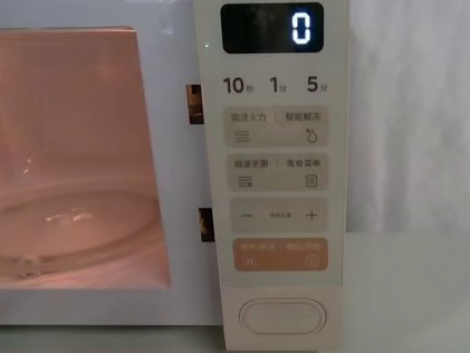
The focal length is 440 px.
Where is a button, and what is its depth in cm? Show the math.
Position in the image: (266, 316)
Opposite edges: (240, 316), (325, 316)
Apparent size = 325 - 240 = 85 px
Actual size ≈ 5.6 cm
Distance = focal length × actual size / apparent size = 440 × 5.6 / 85 = 29.0 cm
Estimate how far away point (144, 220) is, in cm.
42.1
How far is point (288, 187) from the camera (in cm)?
25.5
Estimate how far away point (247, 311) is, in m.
0.29
